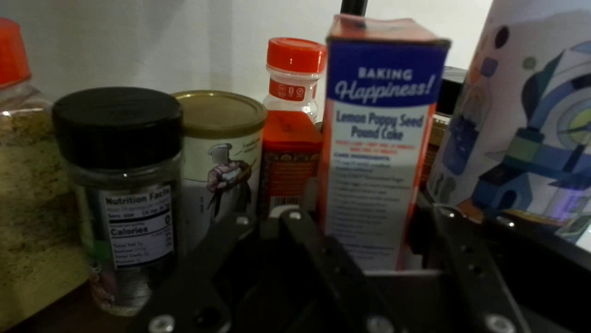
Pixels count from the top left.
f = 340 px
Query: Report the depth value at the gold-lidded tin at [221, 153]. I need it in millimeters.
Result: 199 millimeters
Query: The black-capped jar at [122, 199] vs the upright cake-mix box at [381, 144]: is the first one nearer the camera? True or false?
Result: False
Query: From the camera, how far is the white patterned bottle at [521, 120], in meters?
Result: 0.137 meters
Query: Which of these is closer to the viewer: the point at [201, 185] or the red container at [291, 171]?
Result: The point at [201, 185]
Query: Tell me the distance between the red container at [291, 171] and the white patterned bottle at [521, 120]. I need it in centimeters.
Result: 15.0 centimeters
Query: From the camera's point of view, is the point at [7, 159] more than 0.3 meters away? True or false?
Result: False
